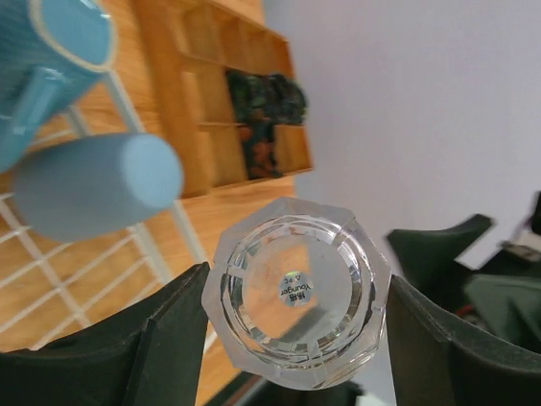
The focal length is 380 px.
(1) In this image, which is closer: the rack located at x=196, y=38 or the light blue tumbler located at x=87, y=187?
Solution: light blue tumbler
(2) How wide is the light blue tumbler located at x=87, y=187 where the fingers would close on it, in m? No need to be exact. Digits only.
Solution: 0.07
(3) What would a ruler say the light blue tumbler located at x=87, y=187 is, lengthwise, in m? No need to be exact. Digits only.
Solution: 0.12
